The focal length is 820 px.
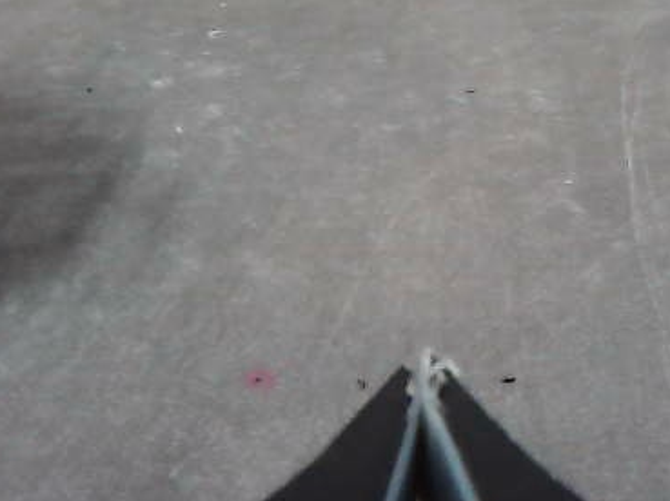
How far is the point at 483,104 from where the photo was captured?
1.533ft

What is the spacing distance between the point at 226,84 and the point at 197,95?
0.067ft

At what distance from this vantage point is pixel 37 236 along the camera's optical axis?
0.375m

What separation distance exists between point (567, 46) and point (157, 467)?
397 mm

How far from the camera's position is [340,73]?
509 millimetres

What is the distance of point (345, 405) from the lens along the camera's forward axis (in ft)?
0.931

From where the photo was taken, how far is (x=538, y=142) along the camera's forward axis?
1.405 feet

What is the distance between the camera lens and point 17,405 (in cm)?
29.3

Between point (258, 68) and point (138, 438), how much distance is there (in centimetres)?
29.7

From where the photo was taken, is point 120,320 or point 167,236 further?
point 167,236

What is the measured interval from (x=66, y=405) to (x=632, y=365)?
198 mm

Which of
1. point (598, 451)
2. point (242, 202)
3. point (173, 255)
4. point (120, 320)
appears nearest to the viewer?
point (598, 451)

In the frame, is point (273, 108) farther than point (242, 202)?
Yes

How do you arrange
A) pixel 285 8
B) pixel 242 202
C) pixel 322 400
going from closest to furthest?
pixel 322 400 → pixel 242 202 → pixel 285 8

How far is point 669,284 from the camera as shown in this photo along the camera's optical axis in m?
0.326

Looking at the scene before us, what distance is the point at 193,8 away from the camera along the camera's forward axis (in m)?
0.605

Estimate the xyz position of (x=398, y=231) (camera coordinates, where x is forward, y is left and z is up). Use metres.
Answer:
(0.367, -0.029, 0.009)

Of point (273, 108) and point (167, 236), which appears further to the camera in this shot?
point (273, 108)

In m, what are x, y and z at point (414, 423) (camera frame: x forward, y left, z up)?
(0.108, -0.011, -0.023)

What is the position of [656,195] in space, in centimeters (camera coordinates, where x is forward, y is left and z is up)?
(38.1, -15.5, 2.7)

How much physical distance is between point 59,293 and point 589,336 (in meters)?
0.209

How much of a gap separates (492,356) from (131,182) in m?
0.205

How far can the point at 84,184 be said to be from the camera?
1.346 ft
